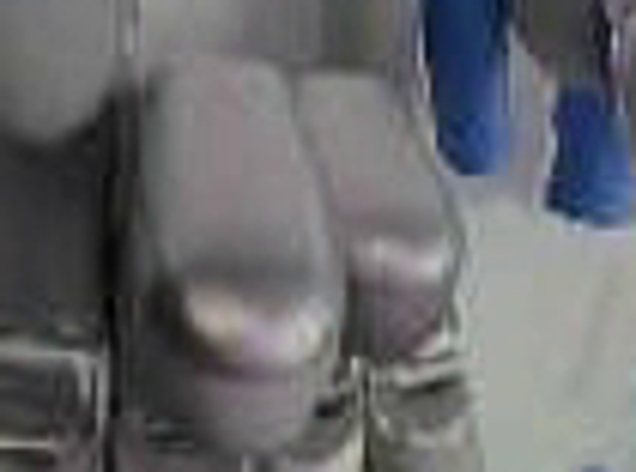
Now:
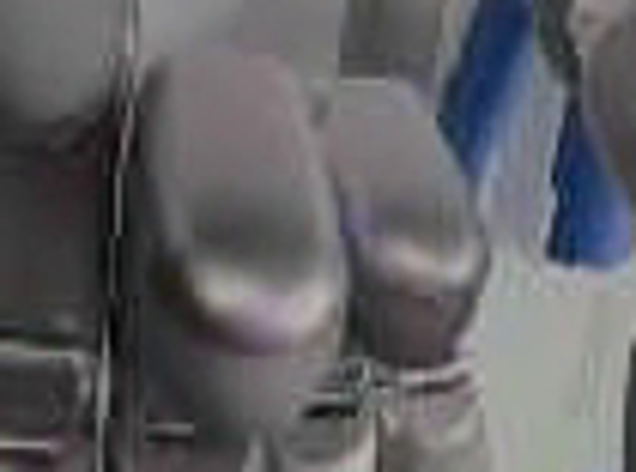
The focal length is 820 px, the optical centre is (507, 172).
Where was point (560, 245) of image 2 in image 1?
[561, 195]
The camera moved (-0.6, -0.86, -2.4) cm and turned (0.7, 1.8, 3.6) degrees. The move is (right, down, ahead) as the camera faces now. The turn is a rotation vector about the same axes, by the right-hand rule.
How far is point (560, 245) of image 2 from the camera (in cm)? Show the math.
Same point in image 1: (561, 195)
Lens distortion: too large to triangulate
Depth by eye ~ 19.9 cm
